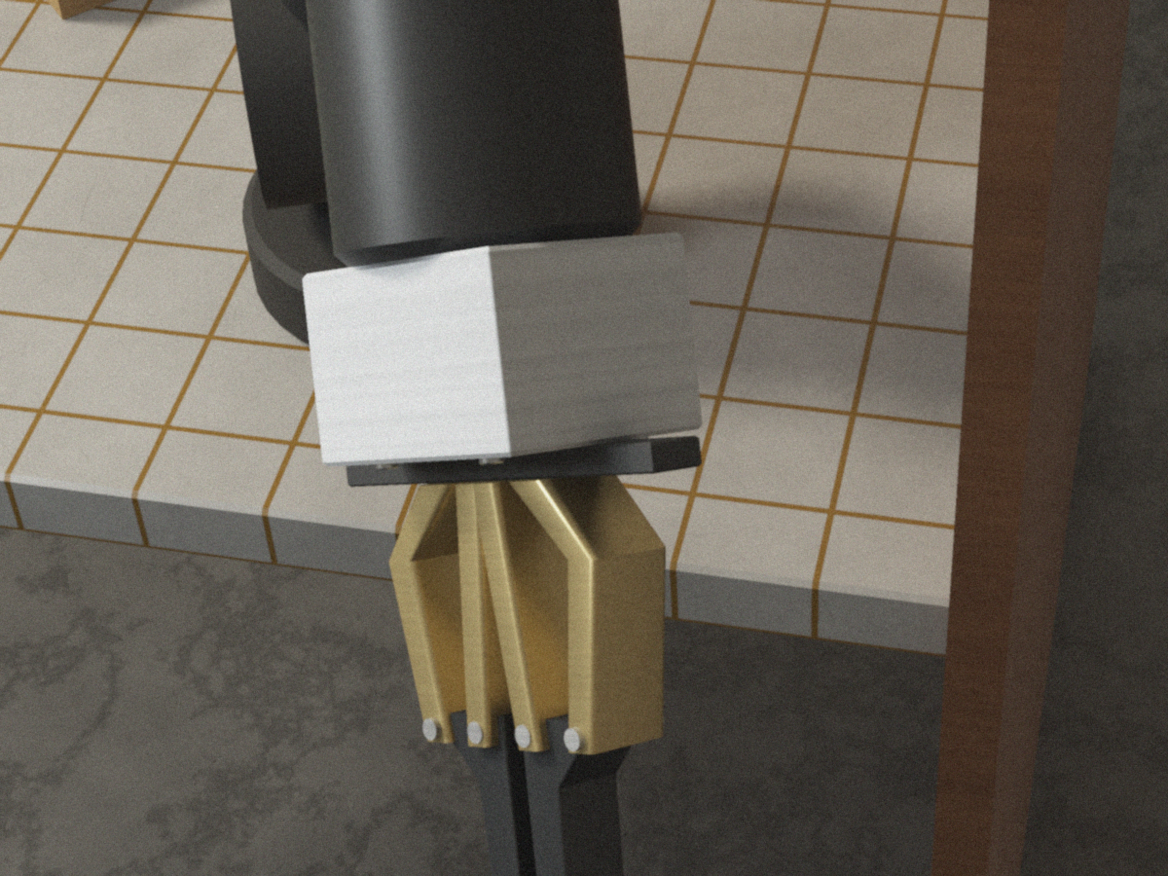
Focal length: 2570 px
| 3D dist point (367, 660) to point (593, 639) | 1.53 metres. |
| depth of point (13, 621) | 2.06 metres. |
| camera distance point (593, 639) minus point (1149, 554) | -1.54 metres. |
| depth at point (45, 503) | 0.92 metres. |
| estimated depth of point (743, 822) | 1.88 metres. |
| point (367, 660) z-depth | 2.01 metres. |
